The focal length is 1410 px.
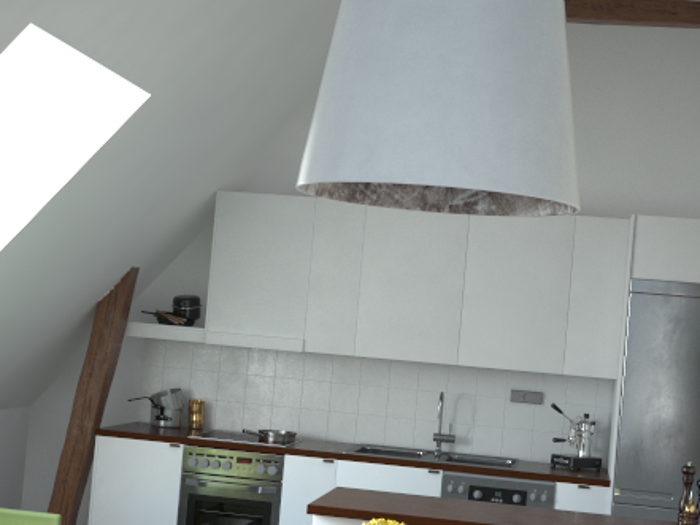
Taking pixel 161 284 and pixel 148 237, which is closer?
pixel 148 237

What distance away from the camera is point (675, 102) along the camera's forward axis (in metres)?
8.40

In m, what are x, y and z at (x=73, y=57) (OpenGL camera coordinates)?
(-1.09, 0.80, -5.54)

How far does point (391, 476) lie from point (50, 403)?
2418 mm

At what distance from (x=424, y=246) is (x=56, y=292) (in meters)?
2.10

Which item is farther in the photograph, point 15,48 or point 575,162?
point 15,48

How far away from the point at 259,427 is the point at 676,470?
258 cm

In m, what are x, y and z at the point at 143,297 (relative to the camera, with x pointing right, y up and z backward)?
(-1.30, -0.22, -8.83)

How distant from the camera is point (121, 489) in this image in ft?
26.3

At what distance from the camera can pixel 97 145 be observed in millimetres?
6346

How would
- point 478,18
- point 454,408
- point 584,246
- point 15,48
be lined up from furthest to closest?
1. point 454,408
2. point 584,246
3. point 15,48
4. point 478,18

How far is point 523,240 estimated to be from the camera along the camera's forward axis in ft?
26.3

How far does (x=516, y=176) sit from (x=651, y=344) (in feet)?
15.2

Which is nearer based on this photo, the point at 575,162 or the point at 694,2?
the point at 575,162

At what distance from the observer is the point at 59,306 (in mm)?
7738

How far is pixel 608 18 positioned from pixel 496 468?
2.63 metres

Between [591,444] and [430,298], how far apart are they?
1330 mm

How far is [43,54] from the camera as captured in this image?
5523mm

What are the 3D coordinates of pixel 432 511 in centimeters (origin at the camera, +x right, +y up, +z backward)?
(33, -100, -561)

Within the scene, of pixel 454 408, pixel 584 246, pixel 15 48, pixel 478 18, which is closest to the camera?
pixel 478 18

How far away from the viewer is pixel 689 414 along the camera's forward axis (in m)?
7.52

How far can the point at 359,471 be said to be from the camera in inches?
307

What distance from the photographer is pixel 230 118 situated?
7.47m
